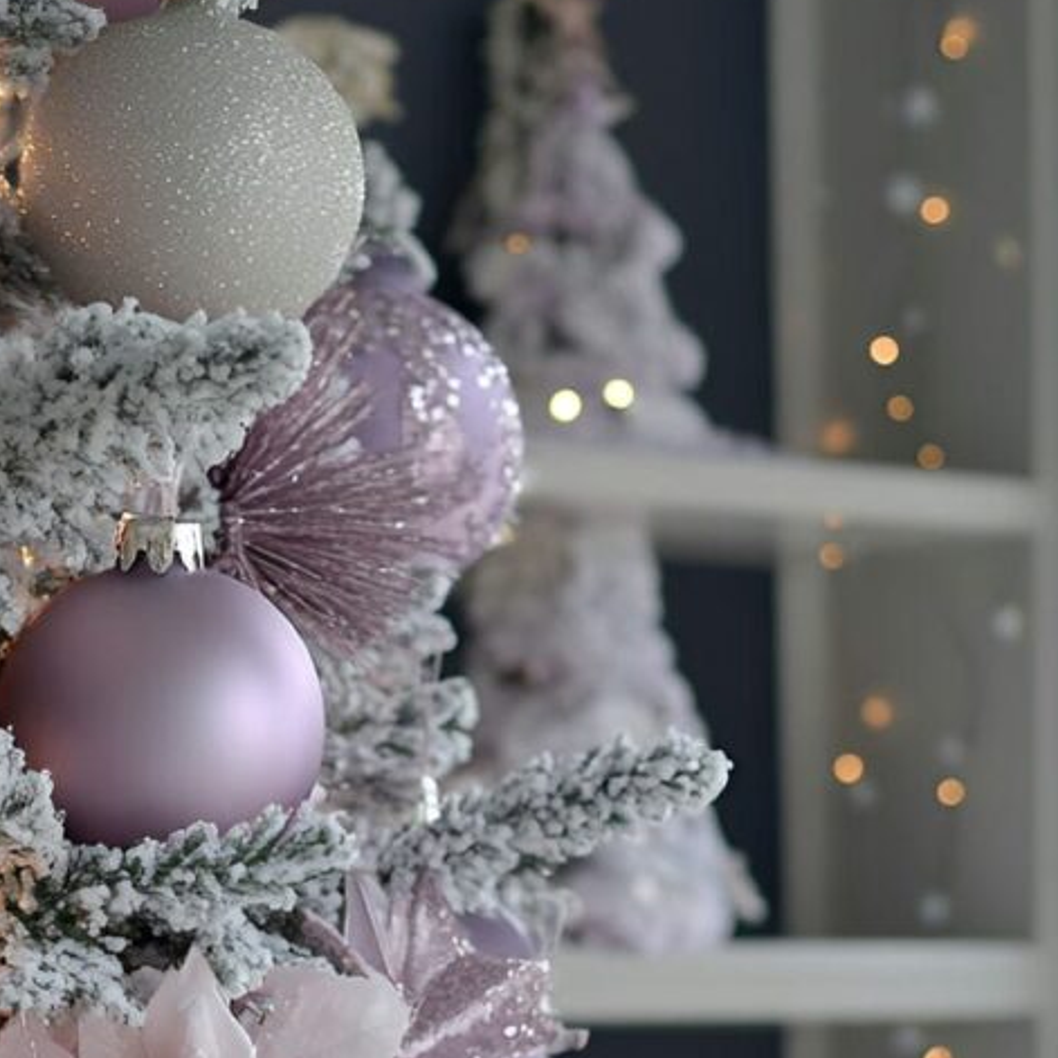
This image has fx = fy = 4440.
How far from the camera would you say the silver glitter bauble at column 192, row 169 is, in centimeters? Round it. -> 97 cm.
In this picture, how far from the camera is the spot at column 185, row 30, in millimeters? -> 983 mm.
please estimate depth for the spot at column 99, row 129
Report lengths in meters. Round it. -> 0.98 m.
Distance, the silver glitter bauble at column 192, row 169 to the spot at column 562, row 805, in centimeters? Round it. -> 17 cm.
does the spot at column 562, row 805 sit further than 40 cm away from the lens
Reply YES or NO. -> YES.
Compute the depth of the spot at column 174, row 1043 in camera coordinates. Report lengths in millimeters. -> 977 mm.
